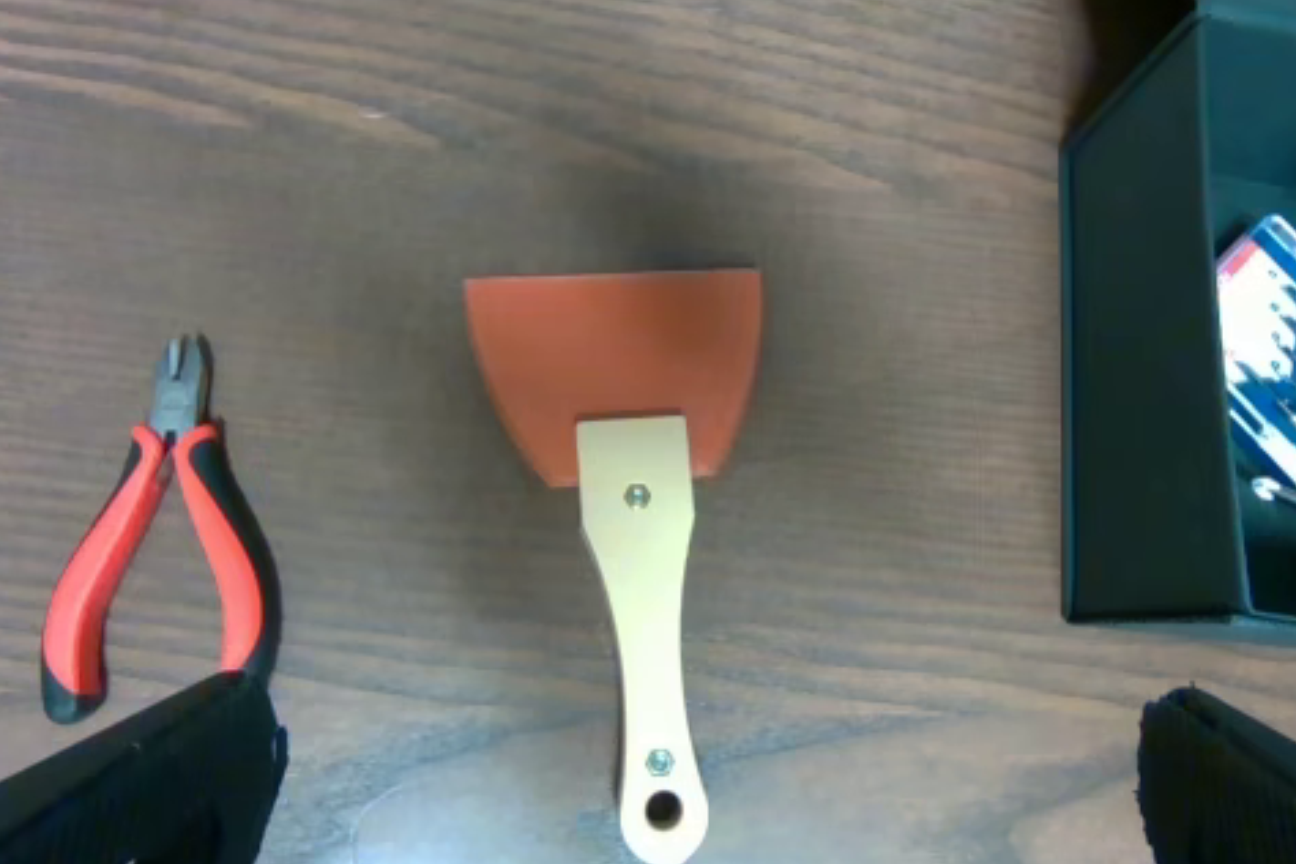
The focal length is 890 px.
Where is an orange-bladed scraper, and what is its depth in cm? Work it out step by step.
Pixel: (613, 351)
Edge pixels: (613, 273), (633, 852)
Size in pixels = sqrt((633 - 613)^2 + (852 - 273)^2) = 579 px
True size ≈ 17.3 cm
Depth = focal length * true size / size in pixels = 890 * 17.3 / 579 = 26.6 cm
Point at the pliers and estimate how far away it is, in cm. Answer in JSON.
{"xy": [176, 433], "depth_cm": 25.6}
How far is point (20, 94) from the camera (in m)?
0.284
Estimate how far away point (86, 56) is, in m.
0.291
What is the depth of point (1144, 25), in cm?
36.2
